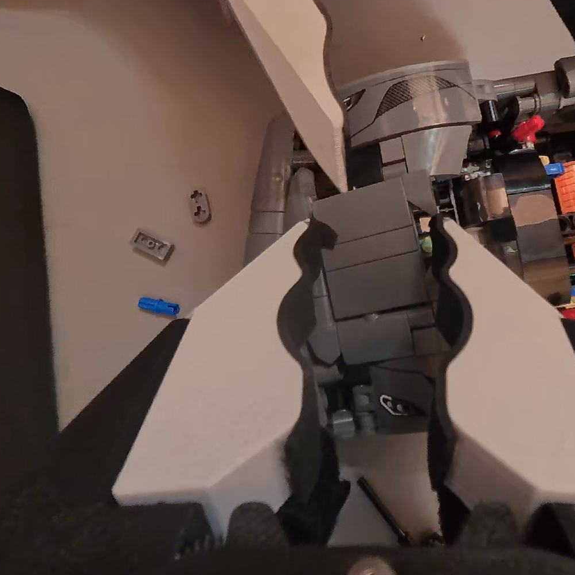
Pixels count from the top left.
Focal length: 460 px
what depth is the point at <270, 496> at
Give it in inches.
The distance from the camera to the point at <270, 496> is 2.9 in.
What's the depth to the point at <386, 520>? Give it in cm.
The point at <386, 520> sits 18.1 cm from the camera.
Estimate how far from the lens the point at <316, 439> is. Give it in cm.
In camera coordinates, the point at <316, 439> has a depth of 8.0 cm.
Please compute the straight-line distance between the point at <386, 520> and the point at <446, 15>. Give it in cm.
Between the point at <386, 520> and the point at <446, 15>, the distance is 22.7 cm.
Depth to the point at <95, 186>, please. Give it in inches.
The point at <95, 186> sits 8.7 in from the camera.
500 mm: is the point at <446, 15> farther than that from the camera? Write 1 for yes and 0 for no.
0
